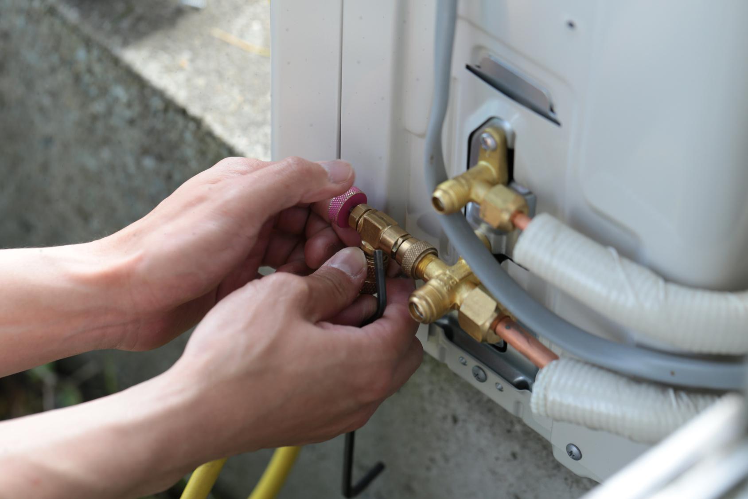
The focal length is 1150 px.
How far is it from the brass fitting seen at x=432, y=272 over to the white insulated pipe seen at x=613, y=402 in m? Tell me briefly. About 0.119 m, straight-line.
Pick the farther one: point x=102, y=327 or the white insulated pipe seen at x=613, y=402. Tell me briefly. Point x=102, y=327 is further.
Is the brass fitting seen at x=432, y=272 at less than 0.37 m from the camera? Answer yes or no. No.
quick q: the copper pipe seen at x=523, y=342 under 0.3 m from the cam? Answer yes or no. No.
Is point x=710, y=389 in excess of 0.3 m from the lens? Answer yes or no. Yes.
Camera distance of point x=325, y=47 in m? Tell me briefly. Roughly 0.605 m from the viewpoint.
What depth does the camera see point x=325, y=349 at in m? Tell me briefly. I'd say 0.560 m.
Estimate how far the copper pipe seen at x=523, y=342 lies from point x=102, y=327 in the physical scene. Measure in m. Tell me briefly. Approximately 0.239 m.
